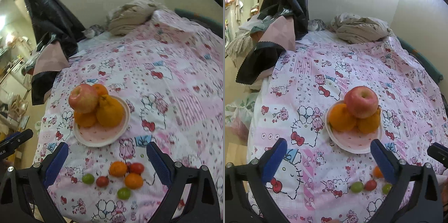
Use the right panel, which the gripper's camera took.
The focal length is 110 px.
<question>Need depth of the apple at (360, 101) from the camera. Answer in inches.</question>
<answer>9.1 in.</answer>
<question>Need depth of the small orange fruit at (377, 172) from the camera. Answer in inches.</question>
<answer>9.8 in.</answer>
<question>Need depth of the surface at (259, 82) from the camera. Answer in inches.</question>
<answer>14.4 in.</answer>
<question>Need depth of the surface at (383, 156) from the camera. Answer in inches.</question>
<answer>3.2 in.</answer>
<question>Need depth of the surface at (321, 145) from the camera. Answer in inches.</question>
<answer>10.9 in.</answer>
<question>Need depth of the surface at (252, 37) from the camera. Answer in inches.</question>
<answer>9.7 in.</answer>
